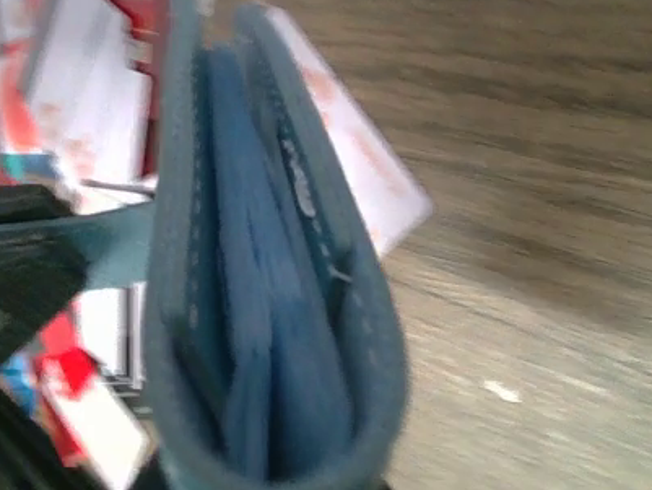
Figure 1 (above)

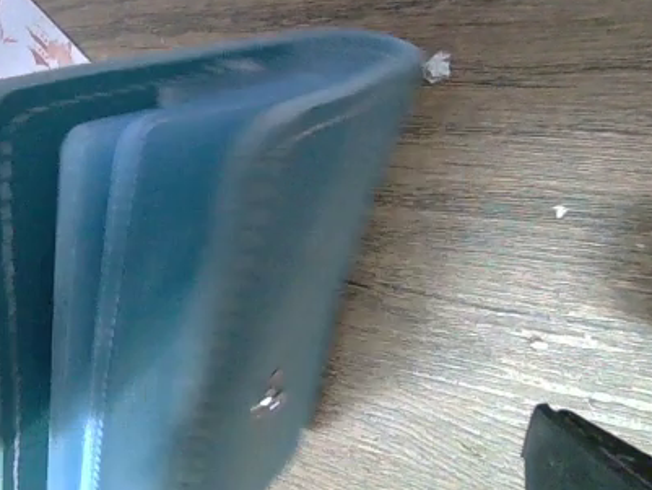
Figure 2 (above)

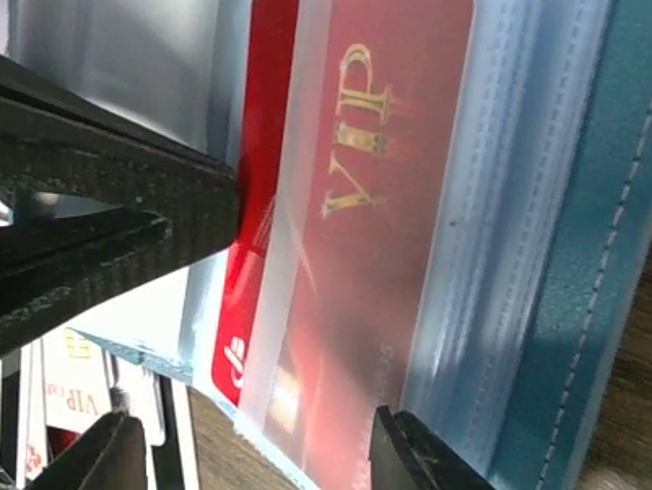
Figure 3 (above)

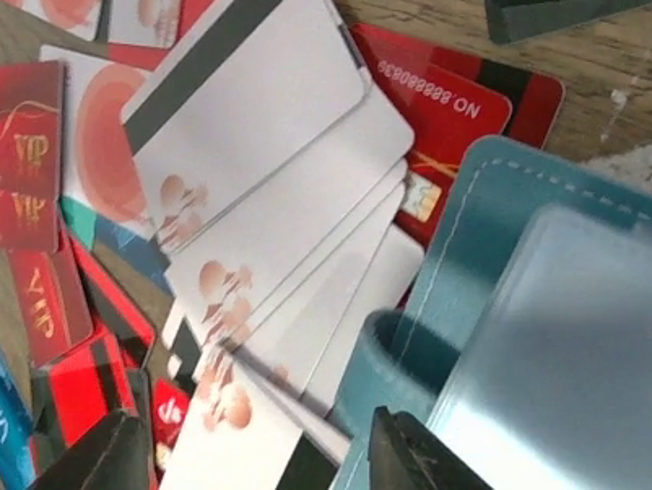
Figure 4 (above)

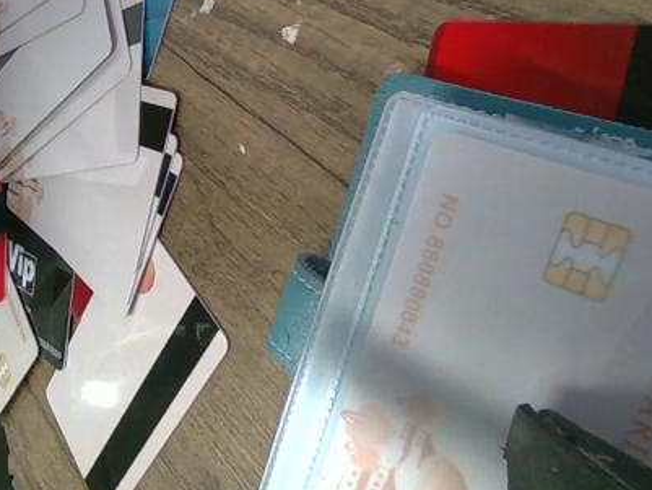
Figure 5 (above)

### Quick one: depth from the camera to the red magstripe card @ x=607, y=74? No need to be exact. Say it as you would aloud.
Eleven centimetres.

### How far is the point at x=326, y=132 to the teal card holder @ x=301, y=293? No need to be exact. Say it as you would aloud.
Four centimetres.

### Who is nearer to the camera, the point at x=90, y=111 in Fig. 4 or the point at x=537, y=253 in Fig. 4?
The point at x=537, y=253 in Fig. 4.

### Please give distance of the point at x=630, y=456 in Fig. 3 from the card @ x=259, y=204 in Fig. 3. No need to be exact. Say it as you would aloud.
Seven centimetres.

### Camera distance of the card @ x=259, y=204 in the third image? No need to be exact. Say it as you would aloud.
Twelve centimetres.

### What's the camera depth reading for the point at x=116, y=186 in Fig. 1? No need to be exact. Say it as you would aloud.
Twenty-seven centimetres.

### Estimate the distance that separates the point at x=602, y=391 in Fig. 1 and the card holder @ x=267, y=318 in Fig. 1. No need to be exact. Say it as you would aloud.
Fourteen centimetres.

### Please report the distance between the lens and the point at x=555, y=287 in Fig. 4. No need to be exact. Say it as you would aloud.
Ten centimetres.

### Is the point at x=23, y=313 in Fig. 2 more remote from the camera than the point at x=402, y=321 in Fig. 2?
No.

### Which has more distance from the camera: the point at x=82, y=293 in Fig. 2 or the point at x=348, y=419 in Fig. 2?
The point at x=348, y=419 in Fig. 2.

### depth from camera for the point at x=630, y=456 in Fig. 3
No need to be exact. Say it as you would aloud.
Ten centimetres.

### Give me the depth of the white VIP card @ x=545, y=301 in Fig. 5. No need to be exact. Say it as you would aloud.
Ten centimetres.

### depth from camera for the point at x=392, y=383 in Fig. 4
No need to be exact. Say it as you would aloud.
Thirteen centimetres.

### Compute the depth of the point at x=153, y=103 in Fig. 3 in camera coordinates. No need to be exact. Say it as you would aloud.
Thirteen centimetres.

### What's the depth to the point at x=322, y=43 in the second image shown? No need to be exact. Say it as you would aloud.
Twelve centimetres.

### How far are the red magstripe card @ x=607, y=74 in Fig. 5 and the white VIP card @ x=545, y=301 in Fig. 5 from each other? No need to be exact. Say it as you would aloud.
Four centimetres.

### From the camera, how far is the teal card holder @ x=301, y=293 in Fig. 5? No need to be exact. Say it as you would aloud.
Thirteen centimetres.

